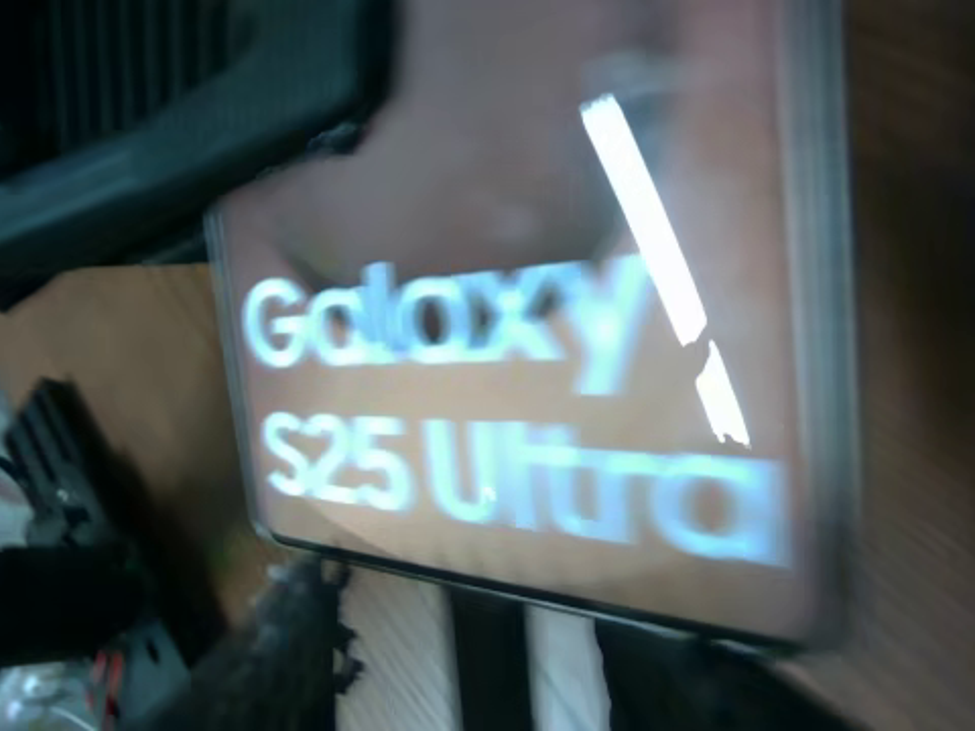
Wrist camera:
(1) Compute the depth of the phone at (539, 287) in camera coordinates.
Solution: ~0.064 meters
(2) what's the in-plane offset to the phone at (539, 287) from the tool tip's line
Solution: 0.009 meters to the right and 0.051 meters up
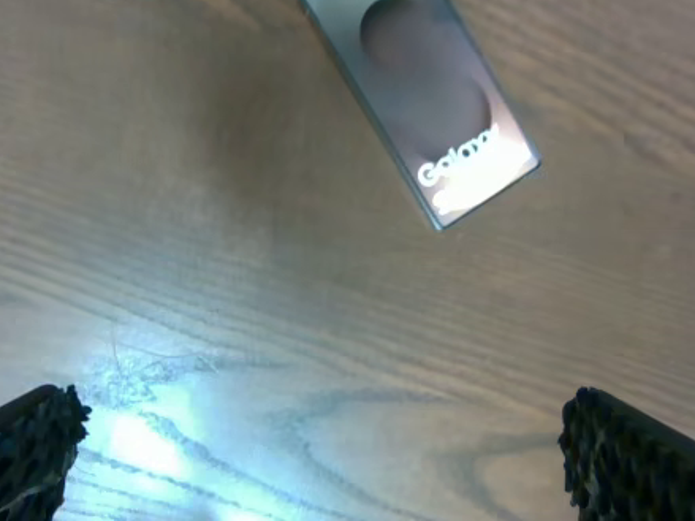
(3) Compute the depth of the phone at (417, 70) in camera coordinates.
Solution: ~0.299 meters
(4) what's the in-plane offset to the phone at (417, 70) from the tool tip's line
Solution: 0.054 meters to the right and 0.027 meters up
